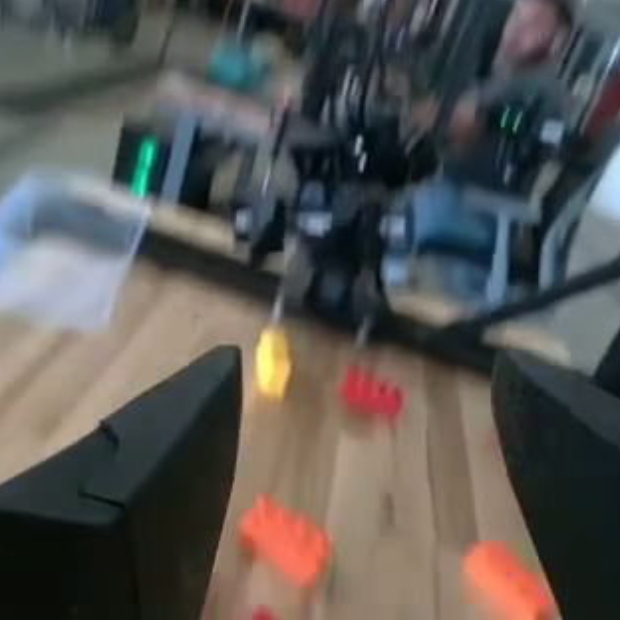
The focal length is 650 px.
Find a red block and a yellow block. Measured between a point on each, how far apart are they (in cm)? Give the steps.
Red block: at (370, 394), depth ≈ 67.0 cm
Yellow block: at (273, 342), depth ≈ 67.6 cm
Difference across the image ≈ 11.5 cm
Depth difference = 67.6 − 67.0 = 0.6 cm
Distance = √(difference across the image² + depth difference²) = √(11.5² + 0.6²) = 11.5 cm
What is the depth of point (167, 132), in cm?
259.2
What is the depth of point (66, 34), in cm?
502.0
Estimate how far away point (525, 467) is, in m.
0.095
